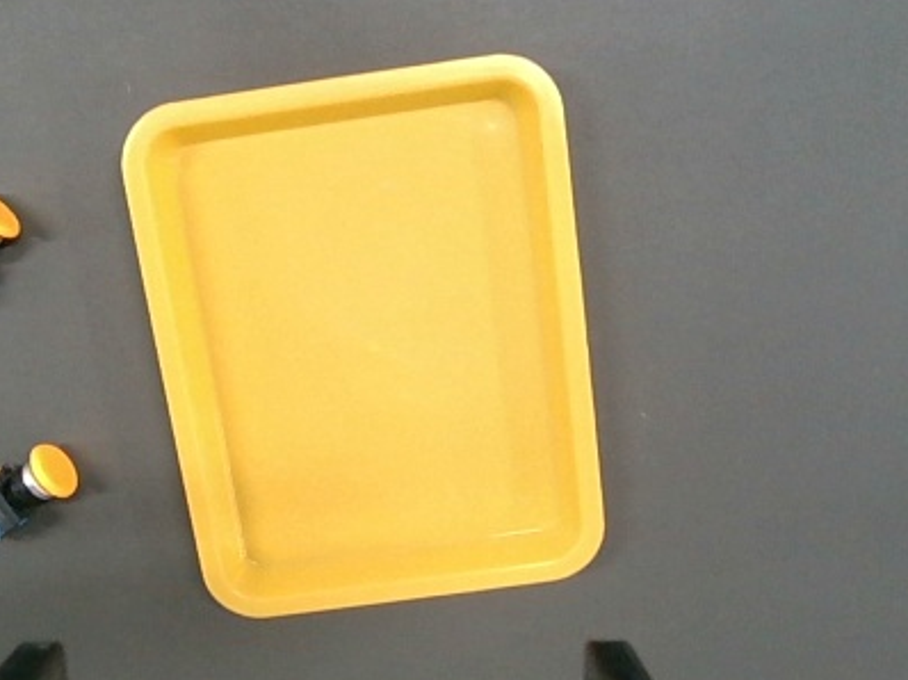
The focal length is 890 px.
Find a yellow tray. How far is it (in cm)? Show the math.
Location: (366, 329)
Edges: (334, 79), (405, 601)
Size in pixels = √((405 - 334)² + (601 - 79)²) = 527 px
Real size ≈ 33.4 cm
Distance from the camera = focal length × real size / size in pixels = 890 × 33.4 / 527 = 56.4 cm
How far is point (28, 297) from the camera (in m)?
0.573
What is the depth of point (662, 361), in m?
0.574
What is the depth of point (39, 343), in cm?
57.9
